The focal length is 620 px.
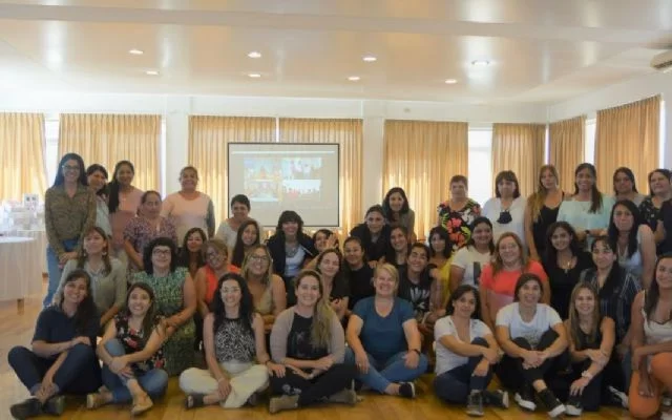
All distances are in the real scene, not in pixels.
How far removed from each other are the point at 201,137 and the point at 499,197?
19.3ft

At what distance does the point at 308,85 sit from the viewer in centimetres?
839

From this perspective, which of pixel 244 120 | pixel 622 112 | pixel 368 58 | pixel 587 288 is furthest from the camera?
pixel 244 120

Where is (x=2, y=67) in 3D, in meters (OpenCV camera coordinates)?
(-4.05, -1.73, 7.49)

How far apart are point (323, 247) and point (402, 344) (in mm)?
1162

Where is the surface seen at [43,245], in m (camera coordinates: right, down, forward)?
(-4.00, 0.48, 8.45)

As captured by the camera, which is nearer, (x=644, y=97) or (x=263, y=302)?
(x=263, y=302)

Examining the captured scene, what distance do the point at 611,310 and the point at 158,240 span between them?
120 inches

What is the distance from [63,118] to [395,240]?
6.84 metres

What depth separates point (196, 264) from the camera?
185 inches

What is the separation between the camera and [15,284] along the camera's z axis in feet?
21.7

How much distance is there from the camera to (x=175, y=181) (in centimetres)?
984

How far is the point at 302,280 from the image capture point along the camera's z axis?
3840 mm

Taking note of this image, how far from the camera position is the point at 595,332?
3.87 m

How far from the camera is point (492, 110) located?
1039 cm

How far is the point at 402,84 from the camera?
828 cm

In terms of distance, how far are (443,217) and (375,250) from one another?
74 cm

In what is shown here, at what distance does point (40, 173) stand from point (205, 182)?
8.27ft

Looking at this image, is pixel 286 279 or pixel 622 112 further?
pixel 622 112

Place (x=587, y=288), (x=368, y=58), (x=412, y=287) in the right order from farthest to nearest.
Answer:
(x=368, y=58) > (x=412, y=287) > (x=587, y=288)

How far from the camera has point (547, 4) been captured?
15.4ft

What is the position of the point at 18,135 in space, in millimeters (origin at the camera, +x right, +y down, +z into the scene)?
(-4887, -1139, 9492)

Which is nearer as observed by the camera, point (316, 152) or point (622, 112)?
point (622, 112)
